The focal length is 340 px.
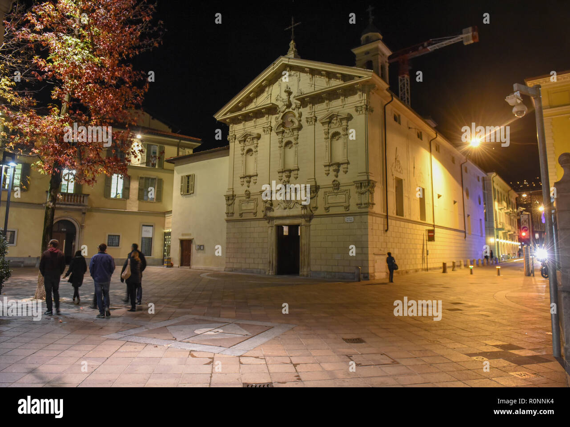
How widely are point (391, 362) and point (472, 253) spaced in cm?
3852

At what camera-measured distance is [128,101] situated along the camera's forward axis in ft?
38.7

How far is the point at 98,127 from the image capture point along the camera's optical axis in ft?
37.9

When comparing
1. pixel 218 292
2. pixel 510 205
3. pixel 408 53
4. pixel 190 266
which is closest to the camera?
pixel 218 292

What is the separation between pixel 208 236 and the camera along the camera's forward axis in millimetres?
26719

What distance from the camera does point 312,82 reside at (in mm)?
22651

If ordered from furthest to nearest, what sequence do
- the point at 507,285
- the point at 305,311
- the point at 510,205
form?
the point at 510,205
the point at 507,285
the point at 305,311

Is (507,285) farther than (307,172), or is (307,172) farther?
(307,172)

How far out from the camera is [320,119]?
2199 cm

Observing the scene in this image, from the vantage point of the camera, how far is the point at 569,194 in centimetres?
552

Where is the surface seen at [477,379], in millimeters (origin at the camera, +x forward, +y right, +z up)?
(4685, 2629, -2266)

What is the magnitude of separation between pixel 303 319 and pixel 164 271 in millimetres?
17952

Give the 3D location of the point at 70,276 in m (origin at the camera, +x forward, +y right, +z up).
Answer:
(10.43, -6.51, -1.91)

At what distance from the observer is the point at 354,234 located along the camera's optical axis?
19677mm

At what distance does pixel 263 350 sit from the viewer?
19.4ft

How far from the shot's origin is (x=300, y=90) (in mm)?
23090

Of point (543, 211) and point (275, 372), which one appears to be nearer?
point (275, 372)

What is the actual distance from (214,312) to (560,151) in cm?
2407

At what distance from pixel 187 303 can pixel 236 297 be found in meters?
2.01

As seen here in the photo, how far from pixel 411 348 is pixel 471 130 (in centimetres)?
2379

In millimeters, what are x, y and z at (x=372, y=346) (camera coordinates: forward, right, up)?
(6238, 1597, -2429)

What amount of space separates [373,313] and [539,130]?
588cm
